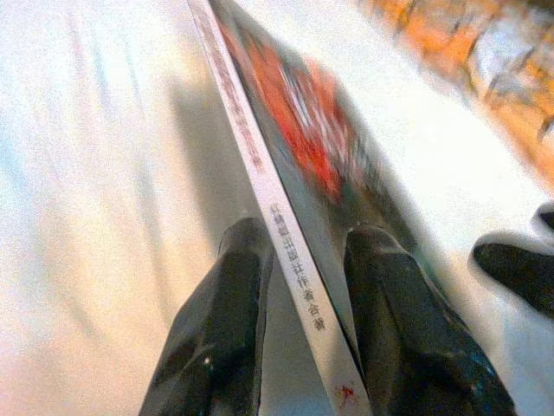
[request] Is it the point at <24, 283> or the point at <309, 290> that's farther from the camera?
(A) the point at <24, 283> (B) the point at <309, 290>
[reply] (A)
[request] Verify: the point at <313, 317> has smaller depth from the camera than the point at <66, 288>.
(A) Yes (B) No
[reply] (A)
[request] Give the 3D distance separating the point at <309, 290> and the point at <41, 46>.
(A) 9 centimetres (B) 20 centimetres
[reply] (B)
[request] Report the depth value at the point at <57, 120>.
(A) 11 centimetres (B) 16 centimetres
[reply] (B)
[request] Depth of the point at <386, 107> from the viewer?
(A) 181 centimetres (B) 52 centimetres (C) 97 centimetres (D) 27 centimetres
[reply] (D)
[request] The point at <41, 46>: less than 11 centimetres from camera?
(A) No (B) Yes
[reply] (A)
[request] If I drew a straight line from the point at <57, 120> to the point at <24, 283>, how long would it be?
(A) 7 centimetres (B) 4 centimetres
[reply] (A)
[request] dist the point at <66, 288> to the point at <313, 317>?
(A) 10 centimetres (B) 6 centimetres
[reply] (A)
